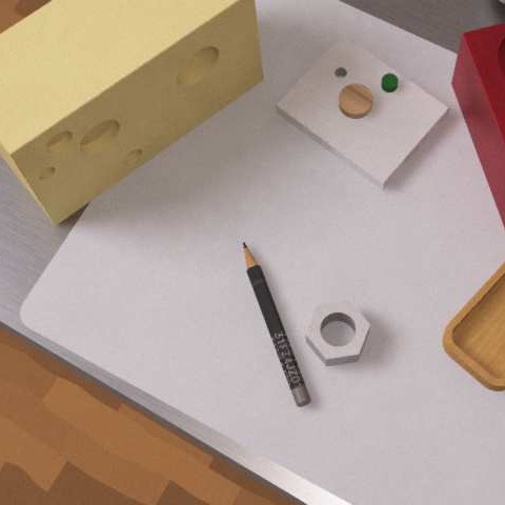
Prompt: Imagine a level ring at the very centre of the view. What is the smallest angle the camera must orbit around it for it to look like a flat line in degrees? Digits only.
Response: 69

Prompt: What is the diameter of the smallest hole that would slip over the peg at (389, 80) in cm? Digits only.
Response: 1

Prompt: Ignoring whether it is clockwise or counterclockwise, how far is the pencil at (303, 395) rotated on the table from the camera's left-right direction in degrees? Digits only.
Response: 71

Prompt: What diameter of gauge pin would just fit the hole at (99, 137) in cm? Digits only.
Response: 3

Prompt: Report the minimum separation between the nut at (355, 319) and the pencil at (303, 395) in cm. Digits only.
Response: 1

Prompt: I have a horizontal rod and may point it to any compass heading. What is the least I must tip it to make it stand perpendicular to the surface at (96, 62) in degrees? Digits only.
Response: 90

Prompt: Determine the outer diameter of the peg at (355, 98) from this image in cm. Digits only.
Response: 2

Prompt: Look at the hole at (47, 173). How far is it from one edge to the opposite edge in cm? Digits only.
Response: 1

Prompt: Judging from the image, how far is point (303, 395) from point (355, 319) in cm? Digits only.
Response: 5

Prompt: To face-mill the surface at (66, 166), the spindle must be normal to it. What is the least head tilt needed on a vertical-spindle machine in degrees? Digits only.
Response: 90

